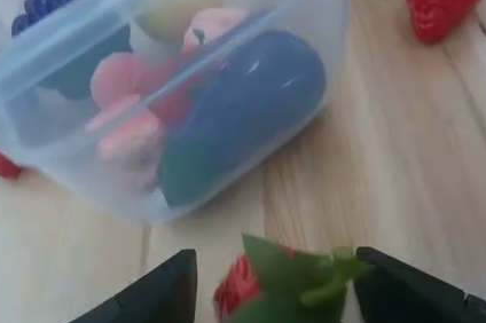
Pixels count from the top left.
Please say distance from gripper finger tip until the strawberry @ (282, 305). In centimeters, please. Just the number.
2.4
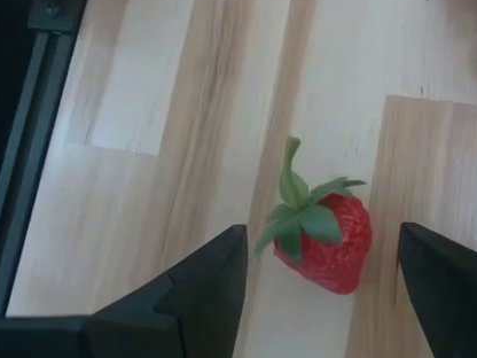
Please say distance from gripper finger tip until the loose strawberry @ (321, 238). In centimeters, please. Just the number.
0.5
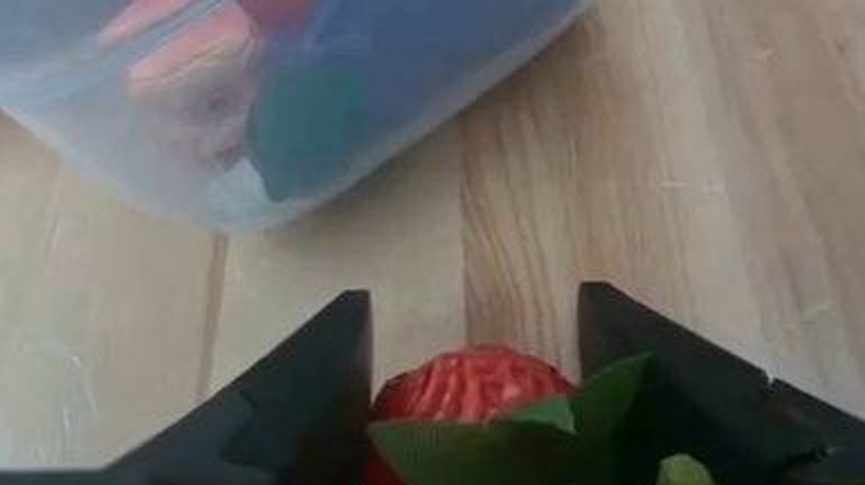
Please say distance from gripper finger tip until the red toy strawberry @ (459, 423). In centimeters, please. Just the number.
3.0
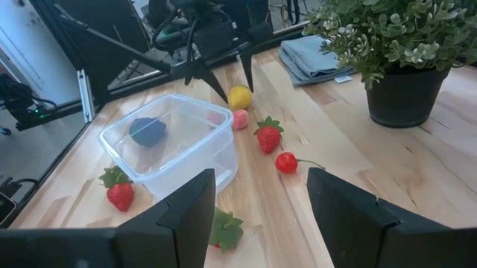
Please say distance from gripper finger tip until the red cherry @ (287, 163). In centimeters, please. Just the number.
17.1
